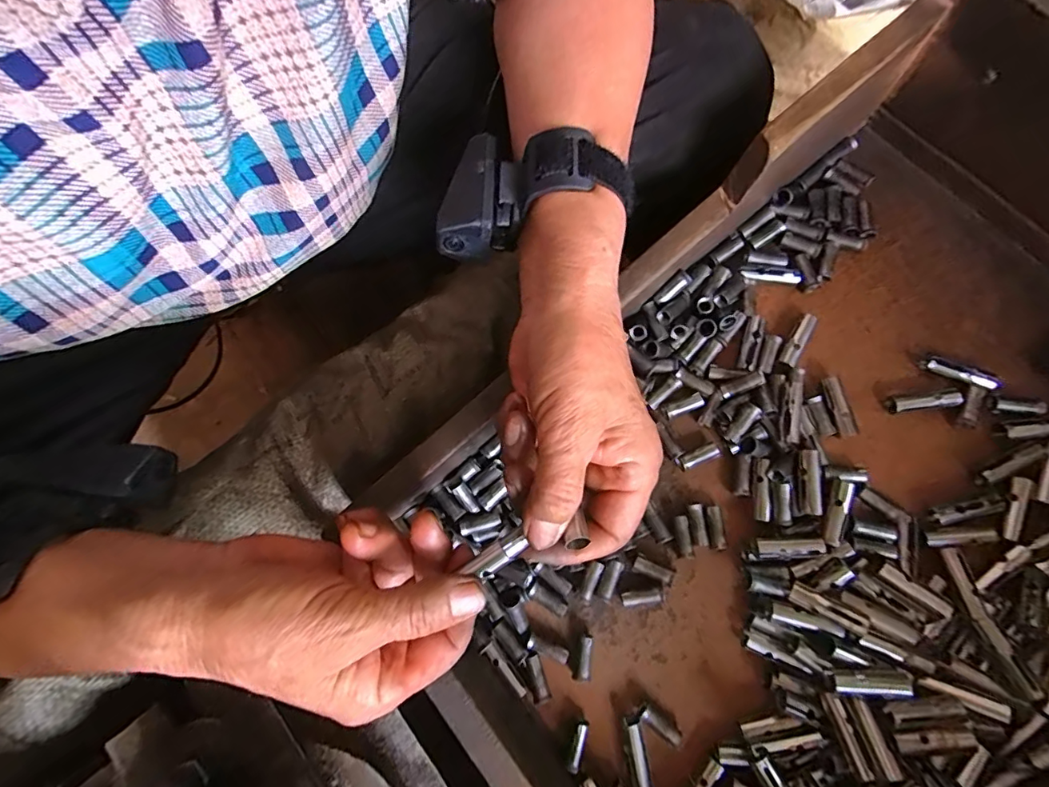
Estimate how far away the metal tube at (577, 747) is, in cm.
27.8
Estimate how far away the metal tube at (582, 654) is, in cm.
28.9
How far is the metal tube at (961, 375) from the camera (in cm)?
30.1
